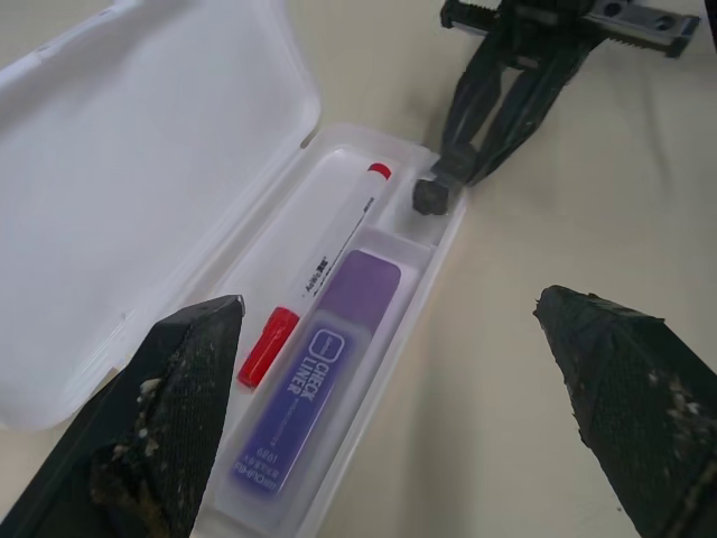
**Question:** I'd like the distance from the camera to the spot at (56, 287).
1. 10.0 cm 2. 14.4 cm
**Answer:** 2. 14.4 cm

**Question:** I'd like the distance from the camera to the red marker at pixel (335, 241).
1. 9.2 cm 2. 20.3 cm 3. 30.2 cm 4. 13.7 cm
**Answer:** 2. 20.3 cm

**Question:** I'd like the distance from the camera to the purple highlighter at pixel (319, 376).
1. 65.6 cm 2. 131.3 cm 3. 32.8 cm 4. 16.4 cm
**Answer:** 4. 16.4 cm

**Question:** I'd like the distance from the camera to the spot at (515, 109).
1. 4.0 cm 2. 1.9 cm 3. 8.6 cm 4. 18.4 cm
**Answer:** 4. 18.4 cm

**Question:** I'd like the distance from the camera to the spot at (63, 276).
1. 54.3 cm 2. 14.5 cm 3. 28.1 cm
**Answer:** 2. 14.5 cm

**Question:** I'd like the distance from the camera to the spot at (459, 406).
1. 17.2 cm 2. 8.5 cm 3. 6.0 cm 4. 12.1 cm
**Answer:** 1. 17.2 cm

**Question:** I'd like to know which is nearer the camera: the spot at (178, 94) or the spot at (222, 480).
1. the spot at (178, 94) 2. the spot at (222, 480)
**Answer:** 2. the spot at (222, 480)

